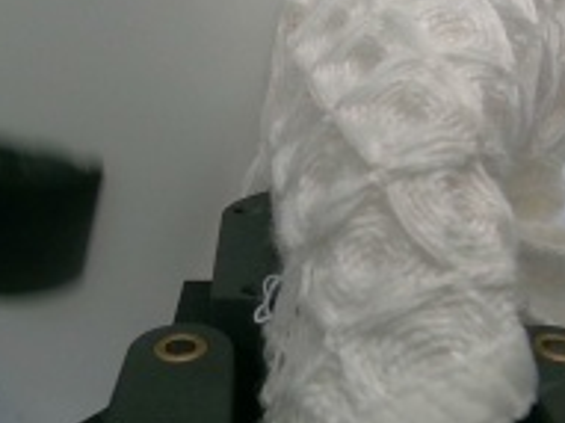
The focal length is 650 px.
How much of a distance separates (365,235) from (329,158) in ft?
0.03

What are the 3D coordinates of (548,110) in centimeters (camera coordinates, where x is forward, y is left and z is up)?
(8.9, -3.7, 1.4)

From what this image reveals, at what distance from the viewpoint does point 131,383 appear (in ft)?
0.23

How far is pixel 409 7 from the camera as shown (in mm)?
76

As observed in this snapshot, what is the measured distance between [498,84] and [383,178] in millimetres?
18

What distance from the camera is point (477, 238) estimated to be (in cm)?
6.4

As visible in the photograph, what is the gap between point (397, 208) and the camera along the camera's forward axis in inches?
2.56

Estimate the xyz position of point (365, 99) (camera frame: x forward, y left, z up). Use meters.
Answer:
(0.071, -0.009, 0.012)

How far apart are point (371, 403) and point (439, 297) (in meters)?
0.01

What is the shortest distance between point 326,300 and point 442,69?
1.10 inches

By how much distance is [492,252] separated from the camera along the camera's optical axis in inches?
2.53

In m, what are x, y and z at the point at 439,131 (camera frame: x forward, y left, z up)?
(0.067, -0.016, 0.008)

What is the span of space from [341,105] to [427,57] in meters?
0.01

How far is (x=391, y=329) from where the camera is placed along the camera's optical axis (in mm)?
62

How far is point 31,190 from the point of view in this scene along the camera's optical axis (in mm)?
87

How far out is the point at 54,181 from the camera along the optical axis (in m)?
0.09

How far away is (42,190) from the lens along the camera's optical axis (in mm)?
88
